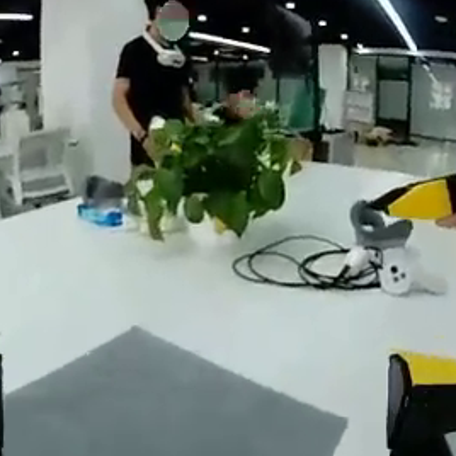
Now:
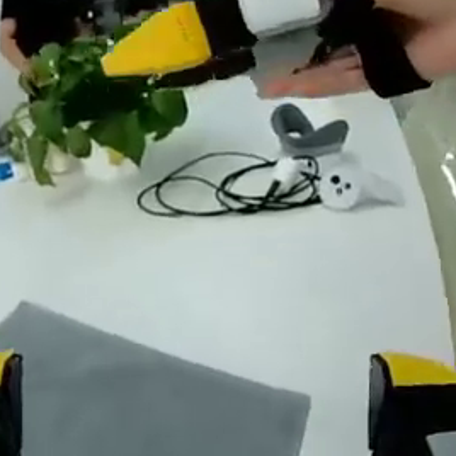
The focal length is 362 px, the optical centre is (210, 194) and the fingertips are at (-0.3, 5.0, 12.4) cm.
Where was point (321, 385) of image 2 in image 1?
[359, 413]
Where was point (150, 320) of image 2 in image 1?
[237, 355]
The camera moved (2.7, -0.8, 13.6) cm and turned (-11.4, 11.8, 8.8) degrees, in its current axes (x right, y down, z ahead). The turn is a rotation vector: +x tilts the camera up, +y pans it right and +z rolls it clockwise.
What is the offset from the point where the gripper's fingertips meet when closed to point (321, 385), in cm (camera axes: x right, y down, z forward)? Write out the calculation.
In image 1: (359, 413)
Lens distortion: too large to triangulate
Depth by eye ≈ 27.1 cm
Right of the camera ≈ 9.5 cm
Down from the camera ≈ 16.5 cm
Offset = (right, down, depth) − fingertips = (9.5, 16.5, 27.1) − (-0.3, 5.0, 12.4) = (9.8, 11.5, 14.7) cm
Between the fingers? no
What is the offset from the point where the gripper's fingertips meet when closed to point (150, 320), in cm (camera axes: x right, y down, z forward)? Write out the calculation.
In image 1: (237, 355)
Lens distortion: too large to triangulate
Depth by eye ≈ 36.0 cm
Right of the camera ≈ -6.3 cm
Down from the camera ≈ 13.3 cm
Offset = (right, down, depth) − fingertips = (-6.3, 13.3, 36.0) − (-0.3, 5.0, 12.4) = (-6.0, 8.3, 23.6) cm
Between the fingers? no
